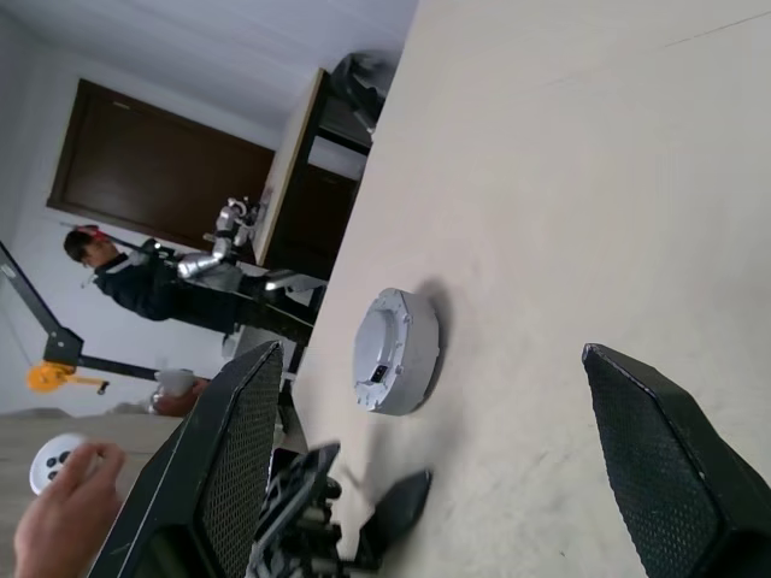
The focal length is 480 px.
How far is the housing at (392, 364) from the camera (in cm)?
33.4
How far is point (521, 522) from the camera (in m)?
0.210
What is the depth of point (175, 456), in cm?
6.5
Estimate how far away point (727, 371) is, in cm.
14.8
